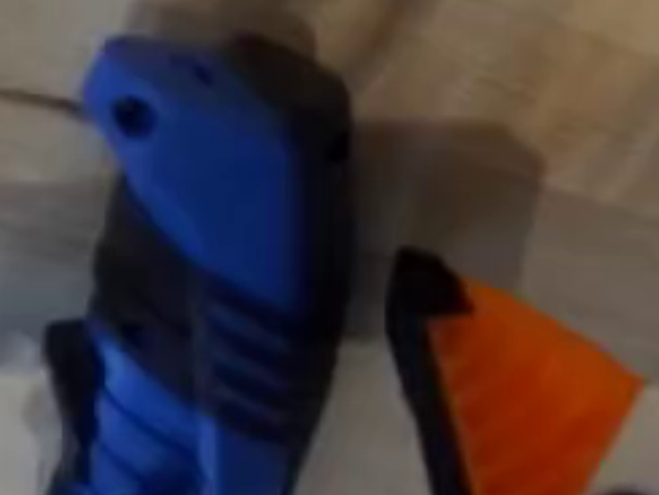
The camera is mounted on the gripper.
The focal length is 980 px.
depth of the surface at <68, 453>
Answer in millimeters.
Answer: It's about 219 mm away.
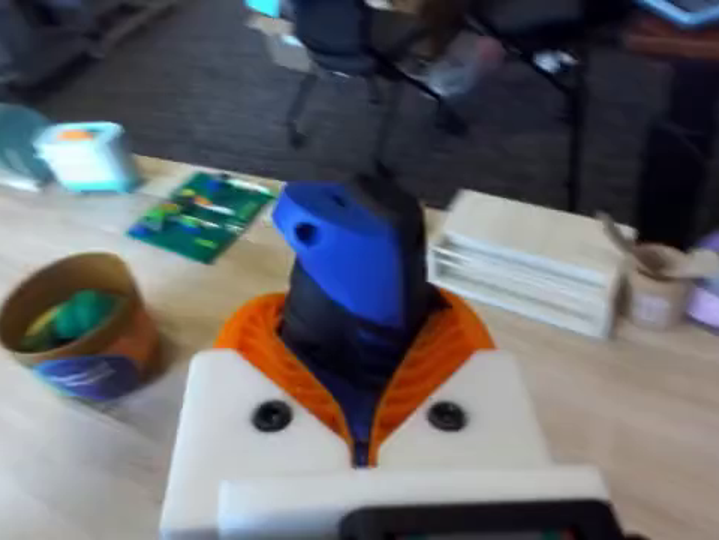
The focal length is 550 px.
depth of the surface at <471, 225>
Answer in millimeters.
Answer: It's about 622 mm away.
